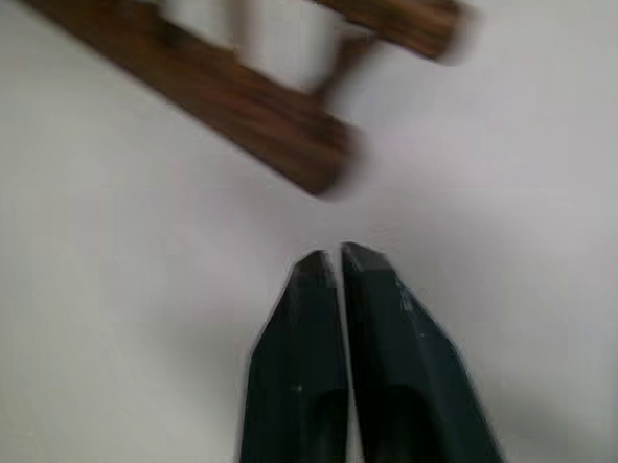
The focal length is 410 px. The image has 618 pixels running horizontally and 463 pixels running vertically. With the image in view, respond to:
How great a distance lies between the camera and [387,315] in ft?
0.225

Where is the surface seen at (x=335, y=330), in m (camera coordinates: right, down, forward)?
(0.004, 0.016, 0.066)

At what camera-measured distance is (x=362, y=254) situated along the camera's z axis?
87mm

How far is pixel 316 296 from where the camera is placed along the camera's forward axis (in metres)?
0.072

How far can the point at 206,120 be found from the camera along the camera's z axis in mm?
159

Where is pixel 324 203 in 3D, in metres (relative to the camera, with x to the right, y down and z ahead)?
(0.006, -0.010, 0.148)

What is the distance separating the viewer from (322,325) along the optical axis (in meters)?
0.066

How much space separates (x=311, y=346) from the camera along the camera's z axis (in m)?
0.063

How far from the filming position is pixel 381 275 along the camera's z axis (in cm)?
7.7

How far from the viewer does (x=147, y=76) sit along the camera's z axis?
17.3 cm

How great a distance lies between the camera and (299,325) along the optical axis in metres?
0.066

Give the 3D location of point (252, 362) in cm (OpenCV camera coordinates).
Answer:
(-0.9, 2.1, 6.5)
